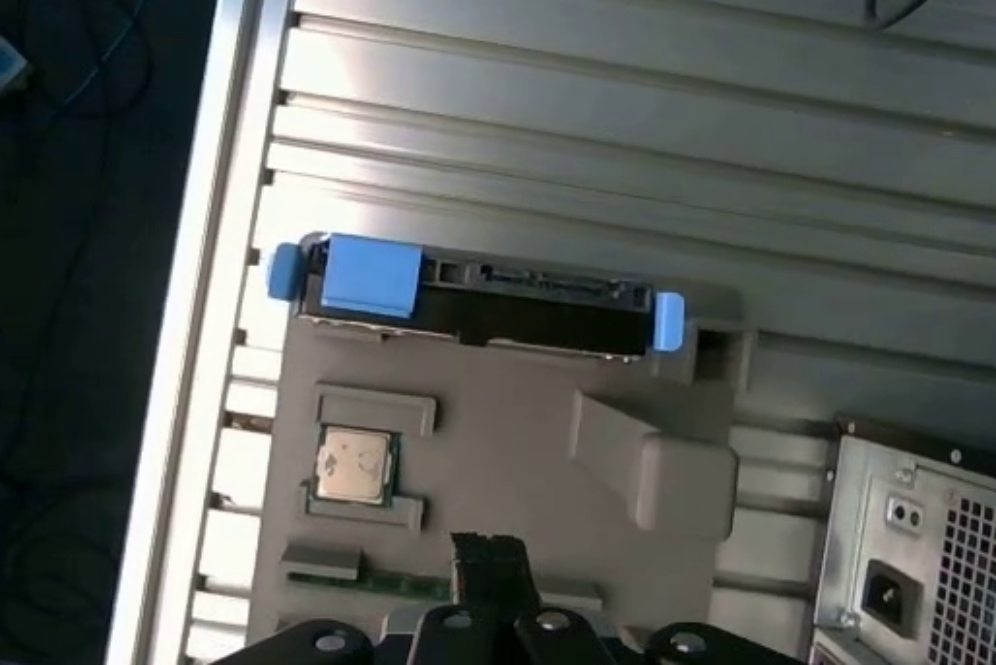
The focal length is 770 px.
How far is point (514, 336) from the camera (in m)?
0.219
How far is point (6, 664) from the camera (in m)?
1.162
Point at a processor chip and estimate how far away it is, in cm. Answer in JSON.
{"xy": [355, 458], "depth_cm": 35.5}
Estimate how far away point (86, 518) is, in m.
1.156
